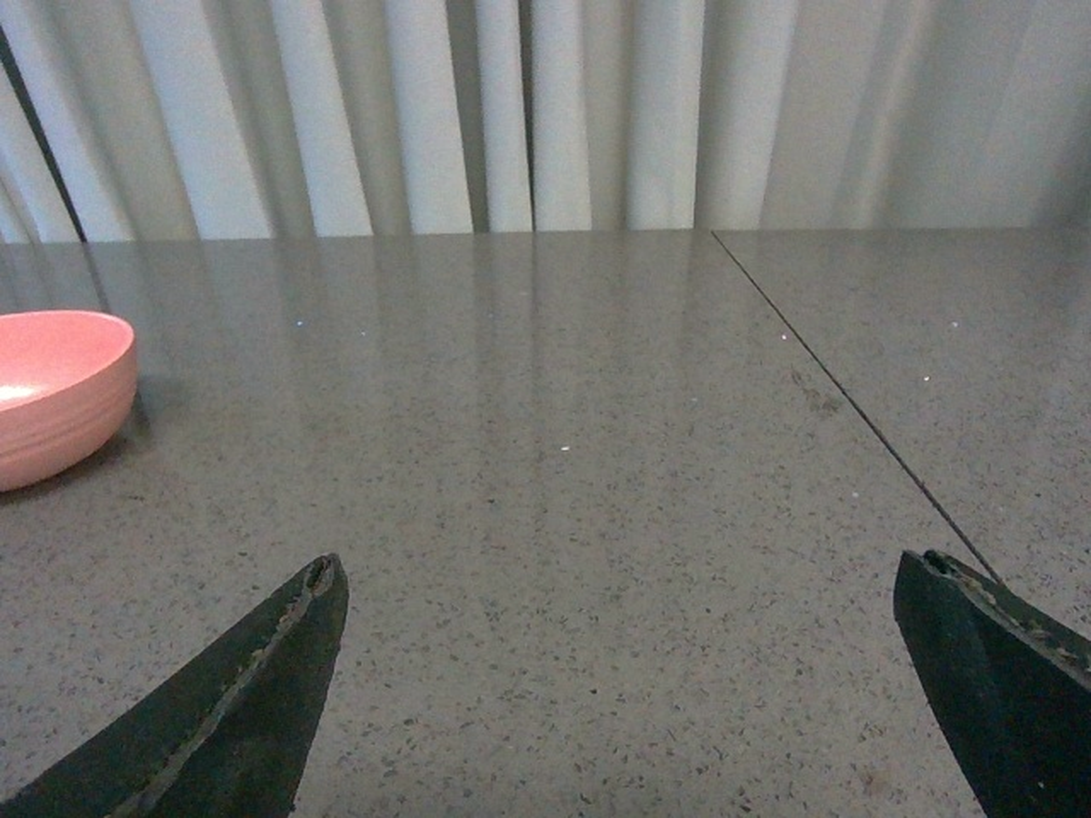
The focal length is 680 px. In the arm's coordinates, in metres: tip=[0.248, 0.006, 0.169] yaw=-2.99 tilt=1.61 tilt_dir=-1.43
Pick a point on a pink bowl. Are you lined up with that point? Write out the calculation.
Pink bowl: pixel (65, 358)
Where the gripper would land if it went straight down: below the picture
Offset right in the picture ≈ -0.283 m
Offset up in the picture ≈ 0.277 m
Picture right, in the arm's axes = (cos(yaw), sin(yaw)) = (cos(-2.99), sin(-2.99)) = (-0.989, -0.151)
Picture up, in the arm's axes = (-sin(yaw), cos(yaw)) = (0.151, -0.989)
Move = offset right × picture right + offset up × picture up = -0.283 × (-0.989, -0.151) + 0.277 × (0.151, -0.989) = (0.322, -0.231) m
Target = tip + move = (0.248, 0.006) + (0.322, -0.231) = (0.570, -0.225) m
Length of the move = √(0.322² + (-0.231)²) = 0.396 m
Lined up (within 0.02 m)? 0.396 ≥ 0.02, so no
